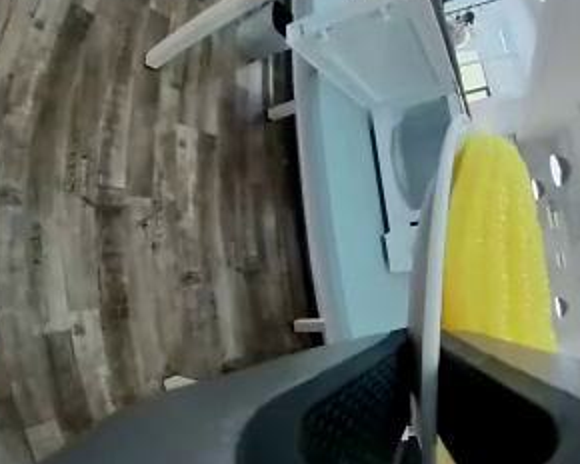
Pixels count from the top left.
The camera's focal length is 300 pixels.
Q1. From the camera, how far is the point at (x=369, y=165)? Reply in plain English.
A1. The camera is separated from the point at (x=369, y=165) by 71.0 centimetres.

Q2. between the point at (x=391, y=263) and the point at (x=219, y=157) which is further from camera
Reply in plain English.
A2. Depth comparison of the point at (x=391, y=263) and the point at (x=219, y=157): the farther is the point at (x=219, y=157).

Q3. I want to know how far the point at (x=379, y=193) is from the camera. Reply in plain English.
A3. The distance from the camera to the point at (x=379, y=193) is 73.4 centimetres.

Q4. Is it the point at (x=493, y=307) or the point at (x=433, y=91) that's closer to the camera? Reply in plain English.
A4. Of the point at (x=493, y=307) and the point at (x=433, y=91), the camera is closer to the point at (x=493, y=307).

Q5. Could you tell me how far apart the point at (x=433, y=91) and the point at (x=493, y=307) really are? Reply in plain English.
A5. The distance of the point at (x=433, y=91) from the point at (x=493, y=307) is about 67.9 centimetres.

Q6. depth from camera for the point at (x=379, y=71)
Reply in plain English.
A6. Seen from the camera, the point at (x=379, y=71) lies at a depth of 53.6 centimetres.

